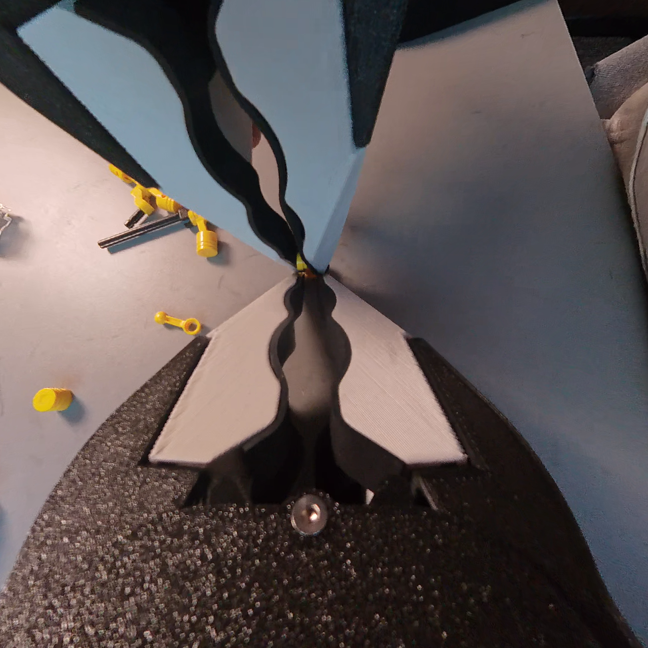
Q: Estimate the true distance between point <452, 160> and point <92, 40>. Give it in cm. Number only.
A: 15.8
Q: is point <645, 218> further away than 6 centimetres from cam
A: Yep.
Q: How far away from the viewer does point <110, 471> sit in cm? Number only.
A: 6.2
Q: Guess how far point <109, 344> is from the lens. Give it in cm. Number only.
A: 15.0
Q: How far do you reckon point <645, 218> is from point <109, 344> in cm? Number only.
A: 24.1
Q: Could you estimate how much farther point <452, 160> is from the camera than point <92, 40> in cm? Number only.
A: 10.6
